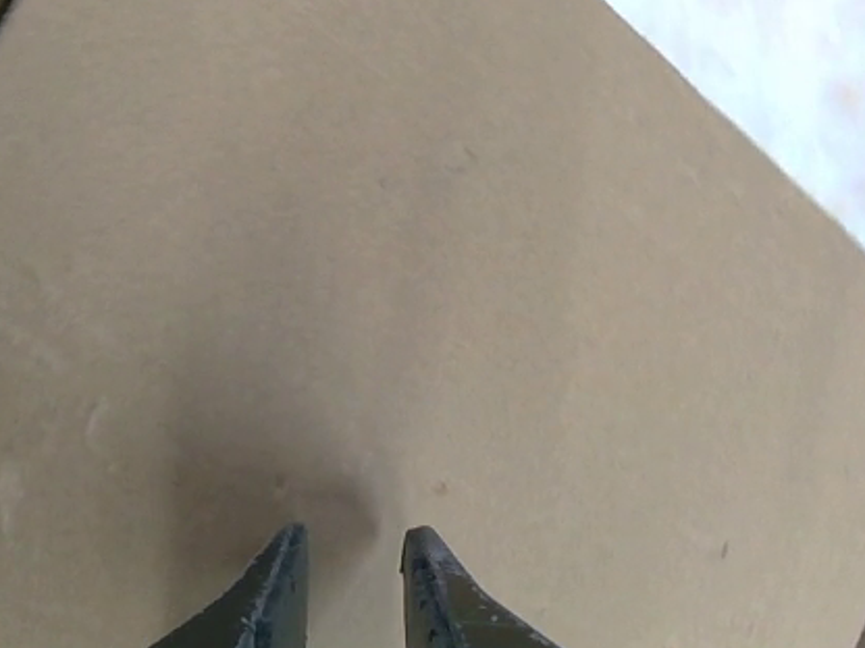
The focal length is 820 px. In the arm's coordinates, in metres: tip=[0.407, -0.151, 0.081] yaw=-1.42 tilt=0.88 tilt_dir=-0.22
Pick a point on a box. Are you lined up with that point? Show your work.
Box: pixel (362, 244)
Spot straight below the gripper: (346, 540)
Error right in the picture ~ 0.006 m
Error up in the picture ~ 0.058 m
Picture right, in the arm's axes = (cos(yaw), sin(yaw)) = (cos(-1.42), sin(-1.42)) = (0.150, -0.989)
Picture up, in the arm's axes = (-sin(yaw), cos(yaw)) = (0.989, 0.150)
Move = error right * picture right + error up * picture up = 0.006 * (0.150, -0.989) + 0.058 * (0.989, 0.150) = (0.058, 0.003) m
New position = tip + move = (0.407, -0.151) + (0.058, 0.003) = (0.465, -0.148) m
Length of the move = sqrt(0.058**2 + 0.003**2) = 0.058 m
Lined up (within 0.02 m)? 0.058 >= 0.02, so no
